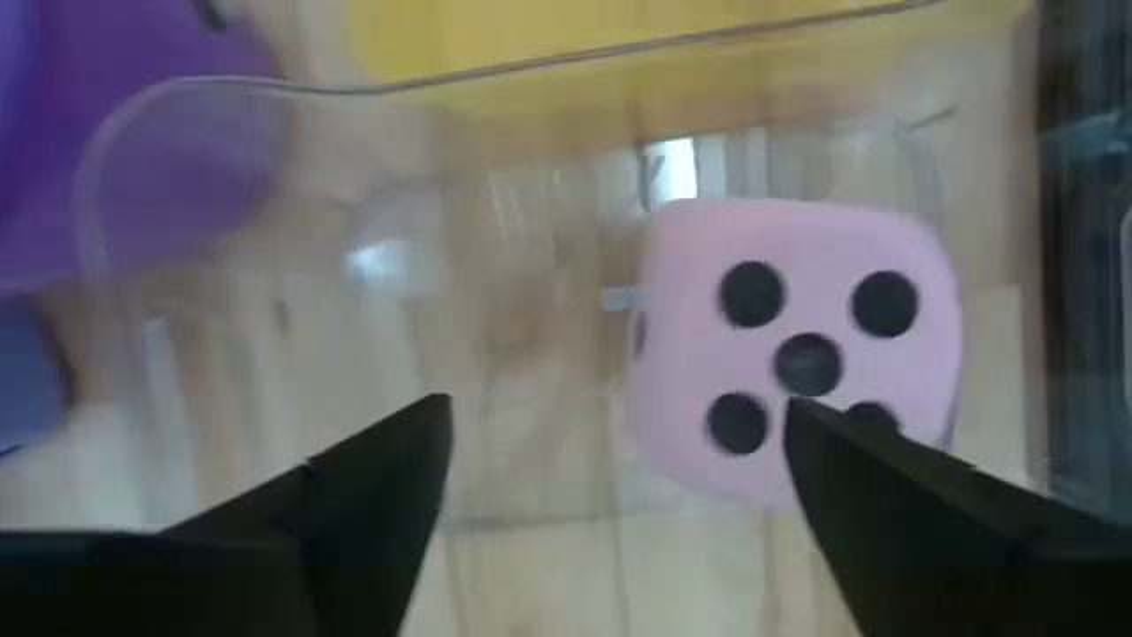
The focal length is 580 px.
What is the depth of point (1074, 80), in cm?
19.8
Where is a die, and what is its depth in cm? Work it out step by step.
Pixel: (800, 292)
Endpoints: (630, 344), (960, 365)
Apparent span = √((960 - 630)² + (365 - 344)²) = 331 px
True span ≈ 7.9 cm
Distance from the camera = focal length × true span / apparent span = 580 × 7.9 / 331 = 13.8 cm
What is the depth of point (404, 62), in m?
0.222
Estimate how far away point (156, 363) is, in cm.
24.2
